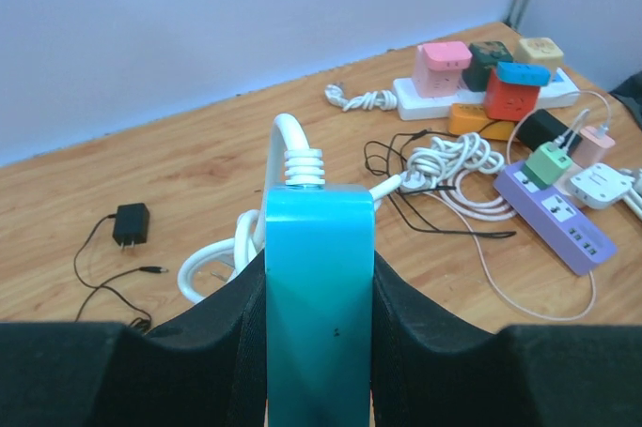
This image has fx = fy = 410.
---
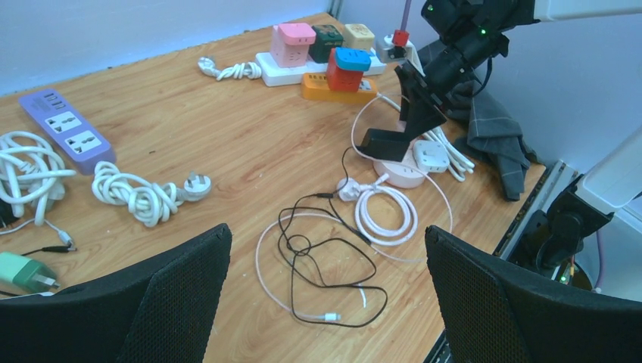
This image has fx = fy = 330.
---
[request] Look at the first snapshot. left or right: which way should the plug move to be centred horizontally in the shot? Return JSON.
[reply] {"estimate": "right"}
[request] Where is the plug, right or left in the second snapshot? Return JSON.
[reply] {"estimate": "left"}
